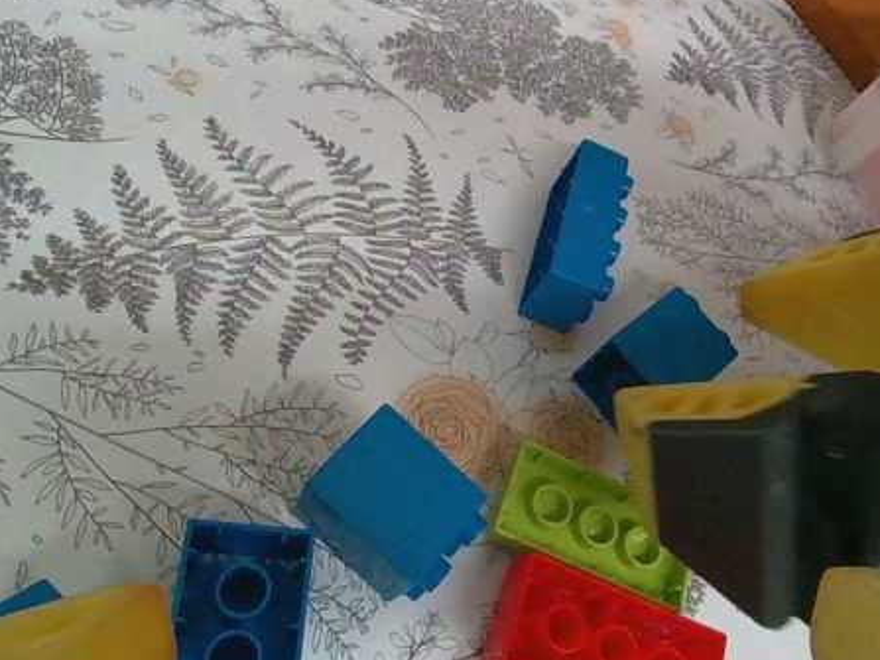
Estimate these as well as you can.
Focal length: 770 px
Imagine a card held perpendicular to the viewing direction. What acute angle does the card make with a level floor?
31 degrees

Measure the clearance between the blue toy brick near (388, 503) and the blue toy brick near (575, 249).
0.074 meters

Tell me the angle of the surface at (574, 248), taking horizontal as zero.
1 degree

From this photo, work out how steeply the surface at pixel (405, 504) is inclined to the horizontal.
1 degree

